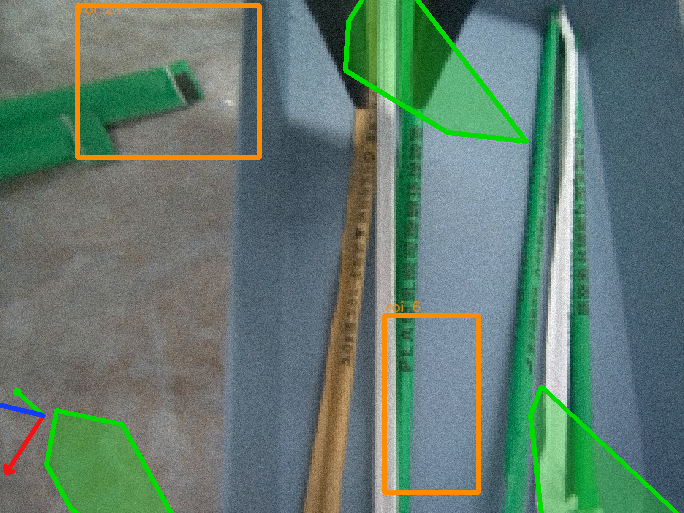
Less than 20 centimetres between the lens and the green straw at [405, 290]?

yes

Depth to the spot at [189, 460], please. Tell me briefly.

It's 9.9 centimetres away.

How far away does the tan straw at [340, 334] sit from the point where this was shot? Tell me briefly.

Maybe 10.6 centimetres.

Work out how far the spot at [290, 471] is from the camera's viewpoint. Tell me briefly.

Close to 10.1 centimetres.

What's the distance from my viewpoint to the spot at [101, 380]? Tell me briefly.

10.0 centimetres or so.

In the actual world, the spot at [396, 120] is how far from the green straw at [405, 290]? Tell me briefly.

It's about 6.6 centimetres.

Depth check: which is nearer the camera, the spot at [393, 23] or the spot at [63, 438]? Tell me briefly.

That's the spot at [63, 438].

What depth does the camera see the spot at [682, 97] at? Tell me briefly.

11.1 centimetres or so.

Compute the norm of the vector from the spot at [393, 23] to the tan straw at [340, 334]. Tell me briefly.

About 12.0 centimetres.

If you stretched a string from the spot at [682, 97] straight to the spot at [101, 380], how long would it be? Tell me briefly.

It's about 25.3 centimetres.

